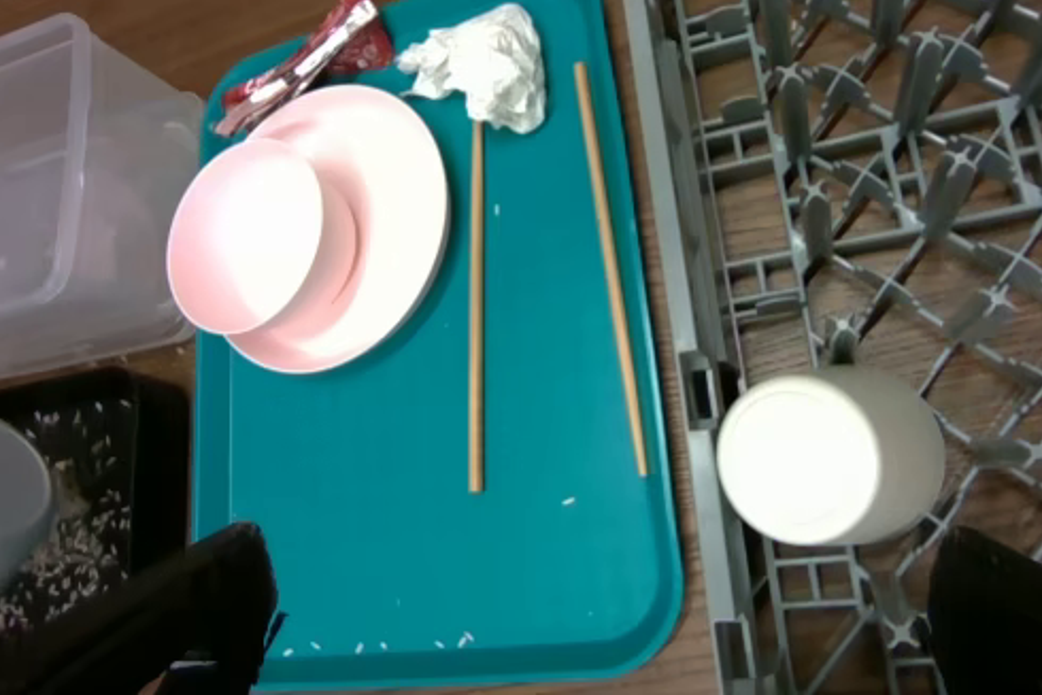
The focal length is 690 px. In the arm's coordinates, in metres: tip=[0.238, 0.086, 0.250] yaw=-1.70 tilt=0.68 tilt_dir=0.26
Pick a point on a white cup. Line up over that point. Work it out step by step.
White cup: at (828, 438)
Spot straight below the gripper: (730, 492)
Gap right in the image ≈ 0.033 m
Gap up in the image ≈ 0.018 m
Image right, in the arm's axes = (cos(yaw), sin(yaw)) = (cos(-1.70), sin(-1.70)) = (-0.129, -0.992)
Image up, in the arm's axes = (-sin(yaw), cos(yaw)) = (0.992, -0.129)
Move = gap right × image right + gap up × image up = 0.033 × (-0.129, -0.992) + 0.018 × (0.992, -0.129) = (0.014, -0.035) m
Goal = tip + move = (0.238, 0.086) + (0.014, -0.035) = (0.252, 0.051) m
Distance to move = √(0.014² + (-0.035)²) = 0.038 m
Lined up before the move (within 0.02 m)? 0.038 ≥ 0.02, so no
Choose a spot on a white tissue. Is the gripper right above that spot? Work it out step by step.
White tissue: at (479, 58)
Spot straight below the gripper: (730, 492)
Gap right in the image ≈ -0.143 m
Gap up in the image ≈ 0.232 m
Image right, in the arm's axes = (cos(yaw), sin(yaw)) = (cos(-1.70), sin(-1.70)) = (-0.129, -0.992)
Image up, in the arm's axes = (-sin(yaw), cos(yaw)) = (0.992, -0.129)
Move = gap right × image right + gap up × image up = -0.143 × (-0.129, -0.992) + 0.232 × (0.992, -0.129) = (0.249, 0.112) m
Goal = tip + move = (0.238, 0.086) + (0.249, 0.112) = (0.487, 0.198) m
Distance to move = √(0.249² + 0.112²) = 0.273 m
Lined up (within 0.02 m)? 0.273 ≥ 0.02, so no
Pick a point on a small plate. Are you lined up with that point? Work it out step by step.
Small plate: at (351, 124)
Spot straight below the gripper: (730, 492)
Gap right in the image ≈ -0.243 m
Gap up in the image ≈ 0.215 m
Image right, in the arm's axes = (cos(yaw), sin(yaw)) = (cos(-1.70), sin(-1.70)) = (-0.129, -0.992)
Image up, in the arm's axes = (-sin(yaw), cos(yaw)) = (0.992, -0.129)
Move = gap right × image right + gap up × image up = -0.243 × (-0.129, -0.992) + 0.215 × (0.992, -0.129) = (0.245, 0.213) m
Goal = tip + move = (0.238, 0.086) + (0.245, 0.213) = (0.483, 0.299) m
Distance to move = √(0.245² + 0.213²) = 0.325 m
Lined up (within 0.02 m)? 0.325 ≥ 0.02, so no
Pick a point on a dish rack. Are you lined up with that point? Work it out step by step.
Dish rack: at (966, 111)
Spot straight below the gripper: (730, 492)
Gap right in the image ≈ 0.105 m
Gap up in the image ≈ 0.171 m
Image right, in the arm's axes = (cos(yaw), sin(yaw)) = (cos(-1.70), sin(-1.70)) = (-0.129, -0.992)
Image up, in the arm's axes = (-sin(yaw), cos(yaw)) = (0.992, -0.129)
Move = gap right × image right + gap up × image up = 0.105 × (-0.129, -0.992) + 0.171 × (0.992, -0.129) = (0.156, -0.126) m
Goal = tip + move = (0.238, 0.086) + (0.156, -0.126) = (0.394, -0.040) m
Distance to move = √(0.156² + (-0.126)²) = 0.201 m
Lined up (within 0.02 m)? 0.201 ≥ 0.02, so no
